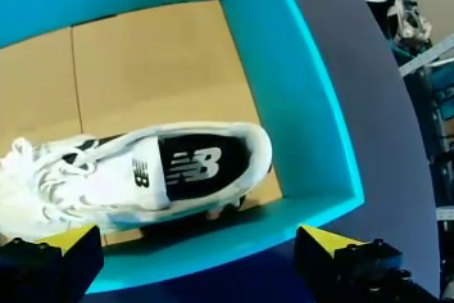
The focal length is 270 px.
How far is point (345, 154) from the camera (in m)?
0.18
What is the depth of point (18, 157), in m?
0.20
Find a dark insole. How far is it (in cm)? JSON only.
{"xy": [201, 162], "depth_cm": 25.8}
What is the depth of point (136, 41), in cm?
32.6
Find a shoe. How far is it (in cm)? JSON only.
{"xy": [159, 173], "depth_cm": 18.7}
